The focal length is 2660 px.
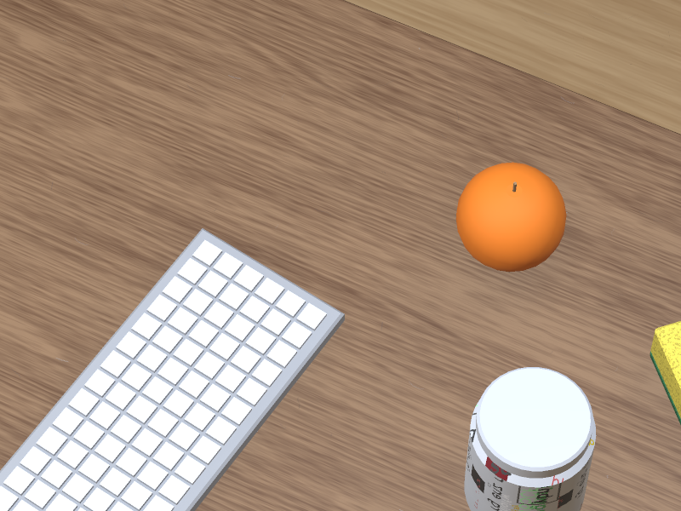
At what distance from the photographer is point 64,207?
2025mm

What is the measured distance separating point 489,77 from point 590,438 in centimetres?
39.1

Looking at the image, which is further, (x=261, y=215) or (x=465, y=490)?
(x=261, y=215)

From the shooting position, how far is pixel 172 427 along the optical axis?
1912 mm

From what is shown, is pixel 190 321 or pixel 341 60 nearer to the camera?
pixel 190 321

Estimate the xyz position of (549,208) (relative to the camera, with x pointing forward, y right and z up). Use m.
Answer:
(1.949, 0.153, 0.035)

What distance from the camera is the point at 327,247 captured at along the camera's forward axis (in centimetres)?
200.8

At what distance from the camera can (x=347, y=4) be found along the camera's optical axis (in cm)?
212.2

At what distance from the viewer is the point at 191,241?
201.0 centimetres

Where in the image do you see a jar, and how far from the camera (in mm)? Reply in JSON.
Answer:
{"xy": [529, 444], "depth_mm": 1797}

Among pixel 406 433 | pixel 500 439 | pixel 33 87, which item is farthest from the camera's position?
pixel 33 87

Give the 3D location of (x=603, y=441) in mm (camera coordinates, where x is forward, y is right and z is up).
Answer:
(1927, 191, -135)

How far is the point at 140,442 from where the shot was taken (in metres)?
1.91

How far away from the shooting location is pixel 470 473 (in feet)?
6.08

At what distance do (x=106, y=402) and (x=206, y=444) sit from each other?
81 millimetres

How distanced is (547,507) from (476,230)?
22.9 cm

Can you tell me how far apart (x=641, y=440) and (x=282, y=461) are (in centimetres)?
26.1

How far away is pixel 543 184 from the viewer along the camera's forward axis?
195.6 centimetres
